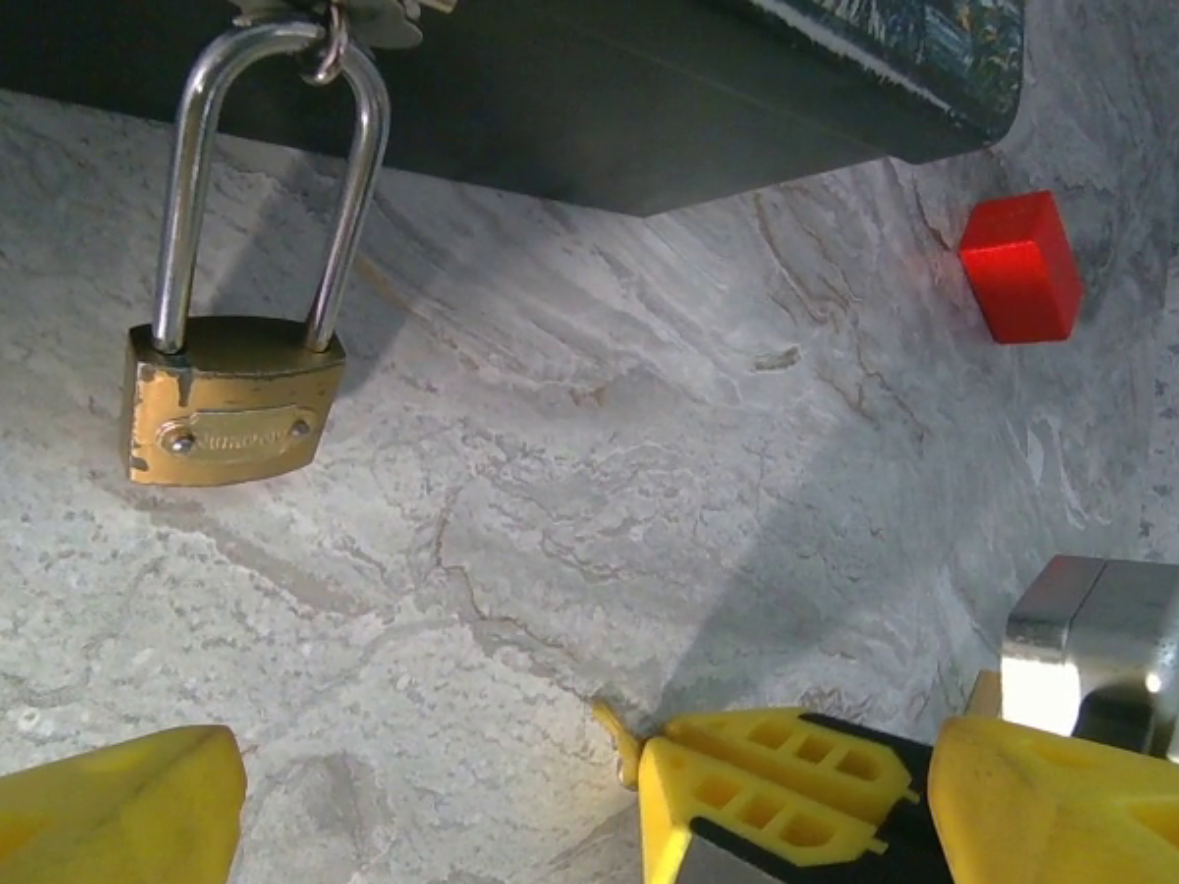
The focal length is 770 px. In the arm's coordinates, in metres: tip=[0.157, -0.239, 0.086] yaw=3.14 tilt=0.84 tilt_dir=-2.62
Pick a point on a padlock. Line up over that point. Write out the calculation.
Padlock: pixel (226, 401)
Going straight down, the gripper lands at: (314, 640)
Gap right in the picture: about -0.022 m
Gap up in the picture: about 0.044 m
Picture right, in the arm's axes = (cos(yaw), sin(yaw)) = (cos(3.14), sin(3.14)) = (-1.000, 0.002)
Picture up, in the arm's axes = (-sin(yaw), cos(yaw)) = (-0.002, -1.000)
Move = gap right * picture right + gap up * picture up = -0.022 * (-1.000, 0.002) + 0.044 * (-0.002, -1.000) = (0.022, -0.044) m
New position = tip + move = (0.157, -0.239) + (0.022, -0.044) = (0.179, -0.283) m
Length of the move = sqrt(0.022^2 + (-0.044)^2) = 0.049 m
Lined up already (within 0.02 m)? 0.049 >= 0.02, so no
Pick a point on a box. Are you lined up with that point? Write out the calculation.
Box: pixel (580, 118)
Going straight down, the gripper lands at: (314, 640)
Gap right in the picture: about 0.027 m
Gap up in the picture: about 0.091 m
Picture right, in the arm's axes = (cos(yaw), sin(yaw)) = (cos(3.14), sin(3.14)) = (-1.000, 0.002)
Picture up, in the arm's axes = (-sin(yaw), cos(yaw)) = (-0.002, -1.000)
Move = gap right * picture right + gap up * picture up = 0.027 * (-1.000, 0.002) + 0.091 * (-0.002, -1.000) = (-0.027, -0.091) m
New position = tip + move = (0.157, -0.239) + (-0.027, -0.091) = (0.130, -0.330) m
Length of the move = sqrt((-0.027)^2 + (-0.091)^2) = 0.095 m
Lined up (within 0.02 m)? 0.095 >= 0.02, so no
